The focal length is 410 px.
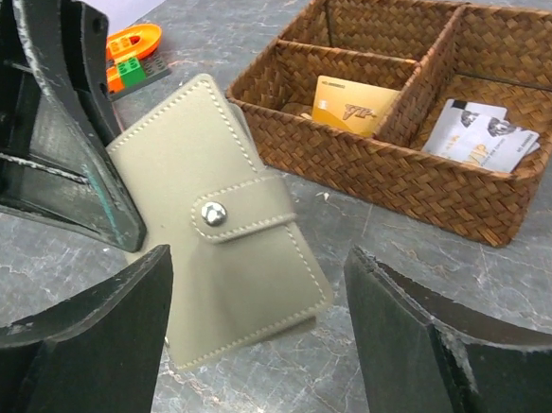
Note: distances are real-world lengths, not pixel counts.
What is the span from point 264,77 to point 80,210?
28.4 cm

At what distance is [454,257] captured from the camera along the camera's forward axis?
316 millimetres

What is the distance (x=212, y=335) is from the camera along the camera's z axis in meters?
0.167

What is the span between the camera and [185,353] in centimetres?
17.2

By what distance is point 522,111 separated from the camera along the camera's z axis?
38.3 centimetres

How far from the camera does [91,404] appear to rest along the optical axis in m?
0.077

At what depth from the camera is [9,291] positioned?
15.47 inches

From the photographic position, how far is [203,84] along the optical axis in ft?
0.525

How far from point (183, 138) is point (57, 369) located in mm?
115

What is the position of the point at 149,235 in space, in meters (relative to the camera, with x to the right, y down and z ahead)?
(-0.055, 0.013, 0.175)

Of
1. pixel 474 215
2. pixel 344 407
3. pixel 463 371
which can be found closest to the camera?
pixel 463 371

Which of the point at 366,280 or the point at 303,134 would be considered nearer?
the point at 366,280

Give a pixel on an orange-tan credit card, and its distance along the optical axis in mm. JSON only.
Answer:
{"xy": [351, 106], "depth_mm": 397}

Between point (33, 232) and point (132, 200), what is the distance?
0.329 m

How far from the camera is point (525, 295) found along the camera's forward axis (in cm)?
28.9

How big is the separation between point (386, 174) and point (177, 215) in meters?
0.195

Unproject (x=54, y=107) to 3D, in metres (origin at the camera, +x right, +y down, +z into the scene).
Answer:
(-0.093, -0.042, 0.168)

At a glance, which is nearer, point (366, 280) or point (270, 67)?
point (366, 280)
